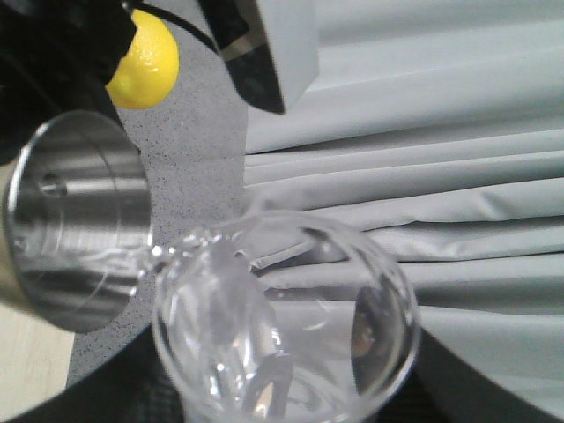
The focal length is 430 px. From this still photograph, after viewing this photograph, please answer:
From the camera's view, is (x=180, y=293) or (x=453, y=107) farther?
(x=453, y=107)

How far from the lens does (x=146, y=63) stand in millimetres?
296

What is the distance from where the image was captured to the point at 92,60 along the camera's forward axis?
0.13m

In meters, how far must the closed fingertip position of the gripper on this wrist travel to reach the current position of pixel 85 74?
0.09

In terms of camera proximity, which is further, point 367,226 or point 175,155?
point 367,226

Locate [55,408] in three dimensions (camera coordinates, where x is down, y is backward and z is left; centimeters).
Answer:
(3.1, -6.4, 3.4)

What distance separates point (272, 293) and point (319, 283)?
1.4 cm

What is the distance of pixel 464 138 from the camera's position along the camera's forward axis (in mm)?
609

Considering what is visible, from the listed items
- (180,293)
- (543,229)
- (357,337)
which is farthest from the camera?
(543,229)

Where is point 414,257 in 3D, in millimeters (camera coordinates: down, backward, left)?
(71, -553, -166)

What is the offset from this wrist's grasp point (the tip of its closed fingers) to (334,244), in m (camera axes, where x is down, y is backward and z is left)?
(-0.020, -0.002, -0.013)

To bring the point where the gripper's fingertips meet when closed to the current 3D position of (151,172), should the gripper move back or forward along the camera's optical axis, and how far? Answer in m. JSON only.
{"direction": "forward", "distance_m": 0.313}

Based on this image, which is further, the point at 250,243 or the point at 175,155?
the point at 175,155

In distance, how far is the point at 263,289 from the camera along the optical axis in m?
0.10

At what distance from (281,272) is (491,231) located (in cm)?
51.7

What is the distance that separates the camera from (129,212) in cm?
11.3

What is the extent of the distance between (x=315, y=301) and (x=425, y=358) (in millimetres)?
32

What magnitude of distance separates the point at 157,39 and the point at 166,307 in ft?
0.85

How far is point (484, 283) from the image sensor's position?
52.6cm

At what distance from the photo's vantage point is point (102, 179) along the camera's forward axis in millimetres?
110

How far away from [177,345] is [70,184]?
1.89 inches

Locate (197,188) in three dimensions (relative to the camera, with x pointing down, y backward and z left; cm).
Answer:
(-1.7, -52.4, 10.6)

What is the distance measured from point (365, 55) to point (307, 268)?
0.67 meters

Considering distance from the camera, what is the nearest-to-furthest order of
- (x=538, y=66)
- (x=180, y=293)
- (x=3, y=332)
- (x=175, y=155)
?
1. (x=180, y=293)
2. (x=3, y=332)
3. (x=175, y=155)
4. (x=538, y=66)

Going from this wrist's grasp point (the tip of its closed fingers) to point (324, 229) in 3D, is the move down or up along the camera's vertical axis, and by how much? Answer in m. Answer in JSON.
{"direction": "up", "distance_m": 0.024}

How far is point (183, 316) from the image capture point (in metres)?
0.10

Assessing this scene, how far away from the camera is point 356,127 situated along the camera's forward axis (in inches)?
25.83
